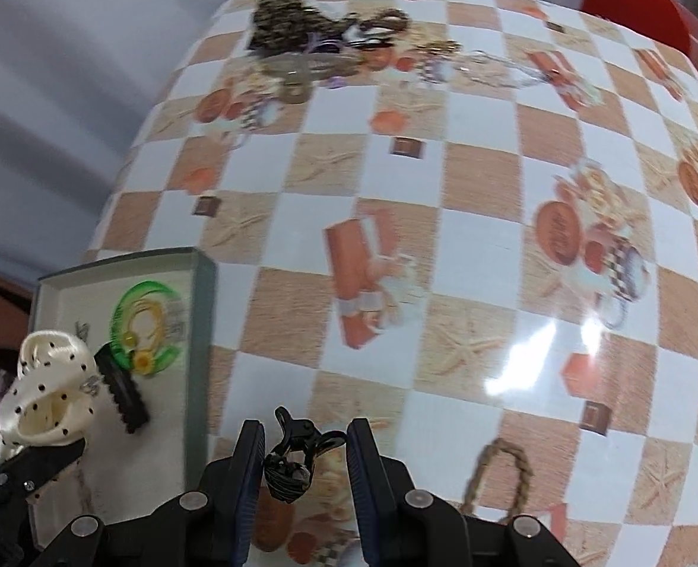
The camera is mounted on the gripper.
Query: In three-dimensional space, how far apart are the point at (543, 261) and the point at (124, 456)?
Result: roughly 367 millimeters
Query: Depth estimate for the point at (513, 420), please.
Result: roughly 211 millimeters
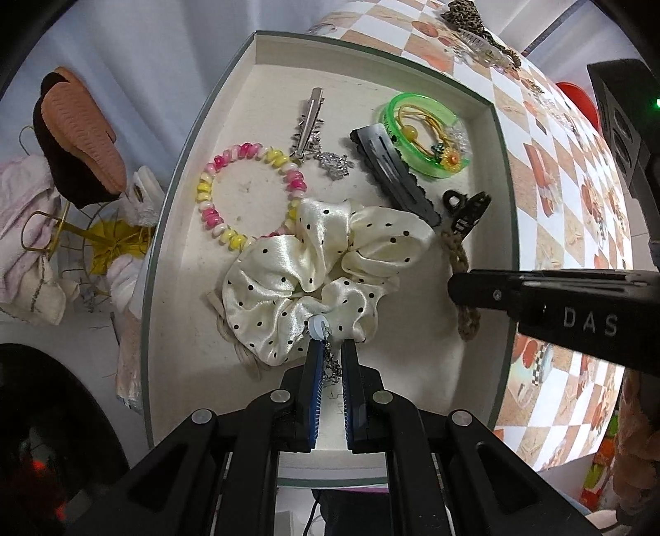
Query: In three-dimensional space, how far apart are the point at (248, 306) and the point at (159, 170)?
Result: roughly 635 millimeters
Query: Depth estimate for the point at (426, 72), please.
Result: roughly 145 millimeters
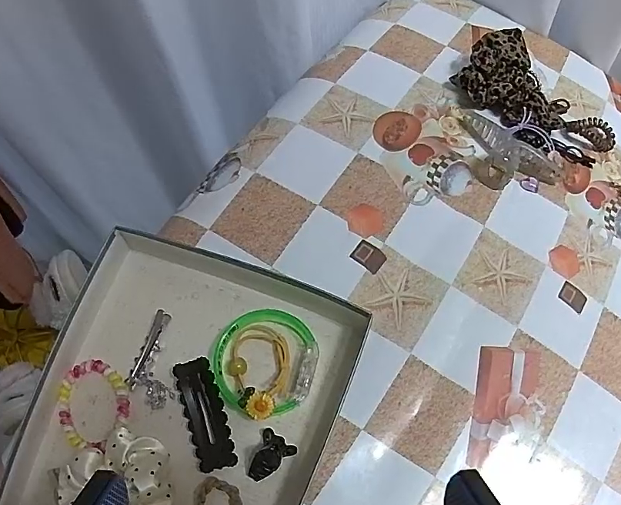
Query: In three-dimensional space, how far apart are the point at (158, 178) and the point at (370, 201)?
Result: roughly 477 millimeters
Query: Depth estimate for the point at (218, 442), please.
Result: roughly 304 millimeters
